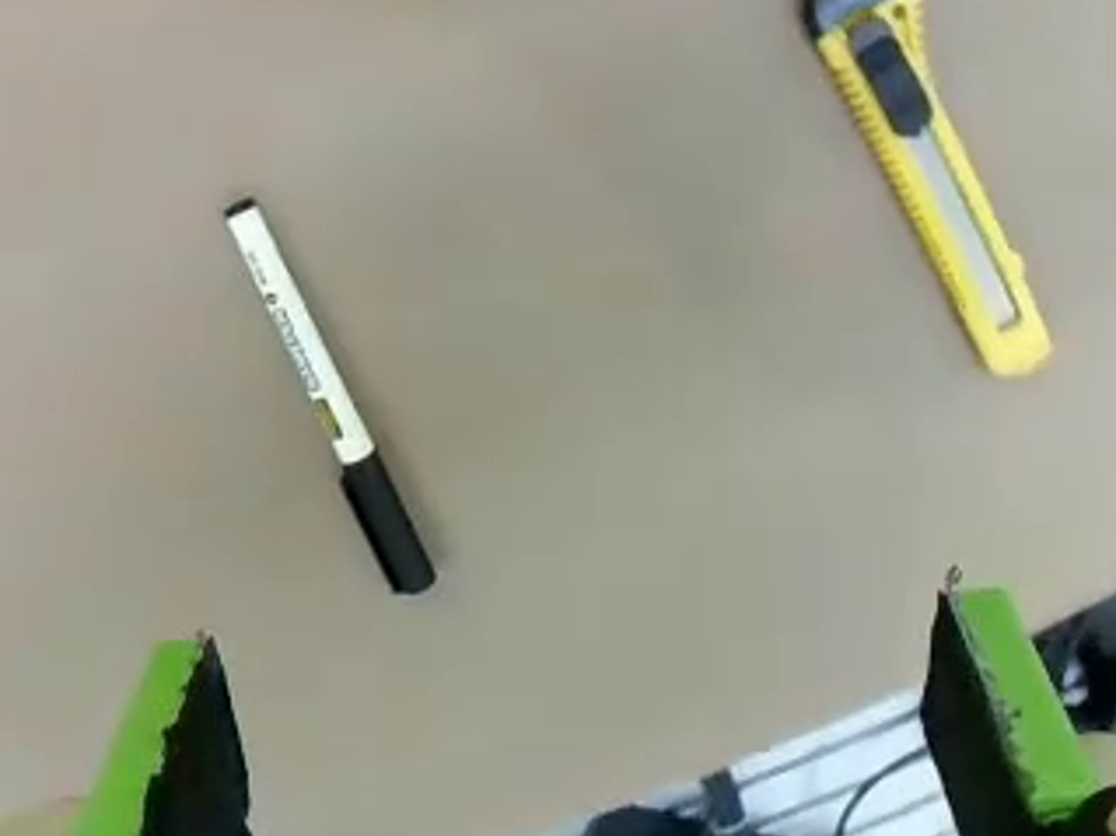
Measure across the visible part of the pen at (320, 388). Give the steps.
Real size ≈ 13.9 cm
Edges: (232, 204), (418, 592)
Size in pixels = √((418 - 232)² + (592 - 204)²) = 430 px
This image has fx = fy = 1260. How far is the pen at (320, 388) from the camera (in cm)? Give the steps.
Depth = focal length × real size / size in pixels = 1260 × 13.9 / 430 = 40.7 cm
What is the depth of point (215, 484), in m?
0.406
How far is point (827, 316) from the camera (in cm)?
39.3
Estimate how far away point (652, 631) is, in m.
0.422
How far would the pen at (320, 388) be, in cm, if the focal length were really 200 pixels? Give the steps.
Depth = focal length × real size / size in pixels = 200 × 13.9 / 430 = 6.5 cm
